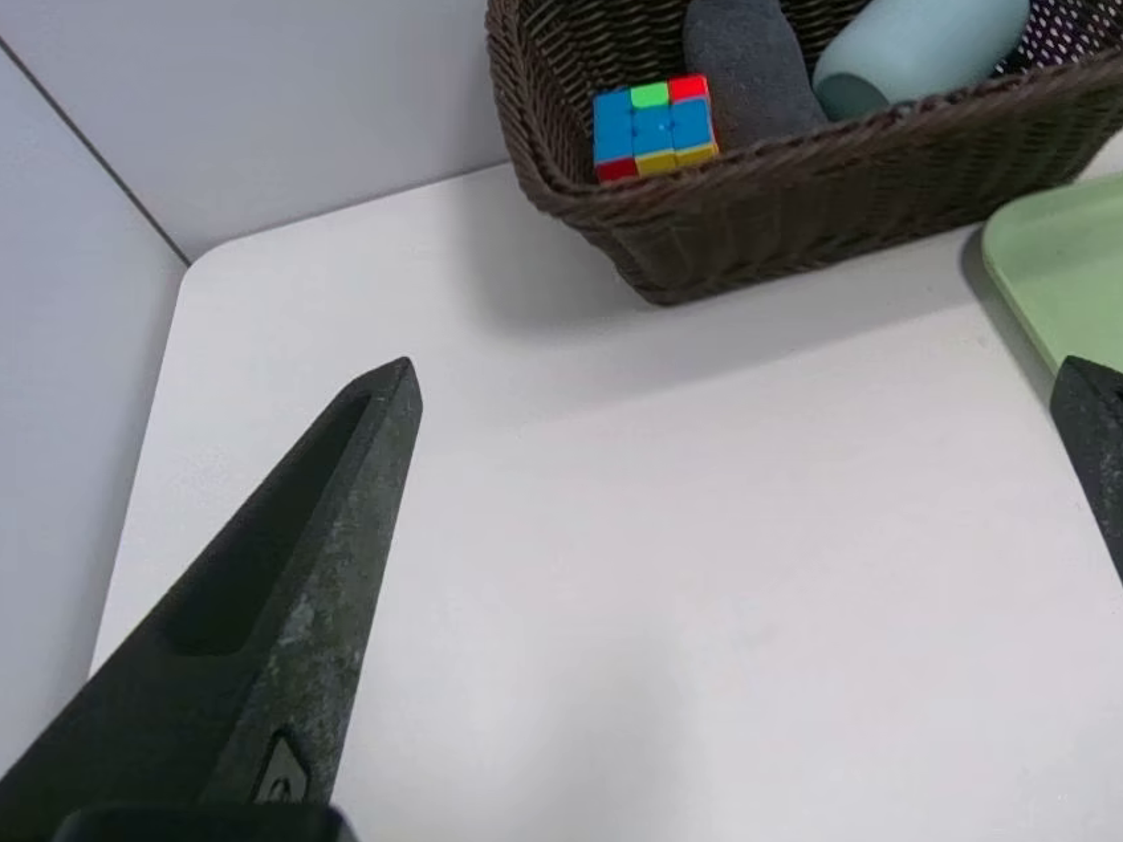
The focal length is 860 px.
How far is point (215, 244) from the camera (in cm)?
53.3
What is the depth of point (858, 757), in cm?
28.4
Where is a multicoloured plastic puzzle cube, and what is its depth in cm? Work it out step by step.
Position in the image: (654, 135)
Endpoints: (595, 138), (709, 117)
Span in the image = √((709 - 595)² + (138 - 117)²) = 116 px
Real span ≈ 5.4 cm
Depth = focal length · real span / span in the image = 860 · 5.4 / 116 = 40.0 cm
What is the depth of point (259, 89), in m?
0.465
